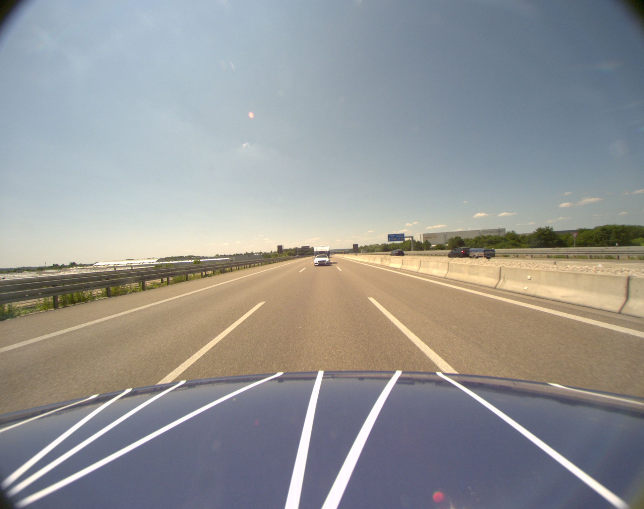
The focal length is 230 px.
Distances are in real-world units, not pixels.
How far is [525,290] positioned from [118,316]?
12.5 metres

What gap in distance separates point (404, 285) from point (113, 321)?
419 inches

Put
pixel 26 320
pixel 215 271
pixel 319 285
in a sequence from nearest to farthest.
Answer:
pixel 26 320 < pixel 319 285 < pixel 215 271

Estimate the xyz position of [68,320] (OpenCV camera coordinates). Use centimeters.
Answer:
(-734, 189, 661)

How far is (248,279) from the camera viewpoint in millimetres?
15828

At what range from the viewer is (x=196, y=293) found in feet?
34.5

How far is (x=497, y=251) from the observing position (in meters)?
24.9

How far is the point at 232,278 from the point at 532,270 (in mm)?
16593

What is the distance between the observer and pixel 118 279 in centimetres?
1064

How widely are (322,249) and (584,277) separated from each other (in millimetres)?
28469

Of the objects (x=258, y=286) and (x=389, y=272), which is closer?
(x=258, y=286)

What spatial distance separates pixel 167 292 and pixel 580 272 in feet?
52.8

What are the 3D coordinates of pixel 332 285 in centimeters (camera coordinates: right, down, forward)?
(51, 157, 1154)

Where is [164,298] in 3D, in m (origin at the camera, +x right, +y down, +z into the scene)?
(-6.53, 1.84, 9.51)

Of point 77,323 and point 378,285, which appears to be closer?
point 77,323

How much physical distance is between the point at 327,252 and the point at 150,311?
2958 cm

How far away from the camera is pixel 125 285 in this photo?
1080 centimetres

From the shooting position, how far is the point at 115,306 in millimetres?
8226

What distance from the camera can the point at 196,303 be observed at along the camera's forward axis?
8.35 metres

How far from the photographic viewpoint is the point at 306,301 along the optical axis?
786cm

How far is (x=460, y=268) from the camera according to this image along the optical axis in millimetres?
10841

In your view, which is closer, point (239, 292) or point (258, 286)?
point (239, 292)

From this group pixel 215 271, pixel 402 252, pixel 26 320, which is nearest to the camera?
pixel 26 320
